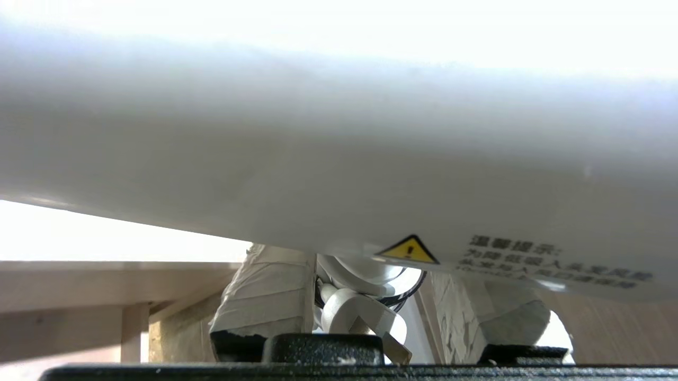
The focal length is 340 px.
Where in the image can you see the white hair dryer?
[318, 133]

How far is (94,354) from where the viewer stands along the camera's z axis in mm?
670
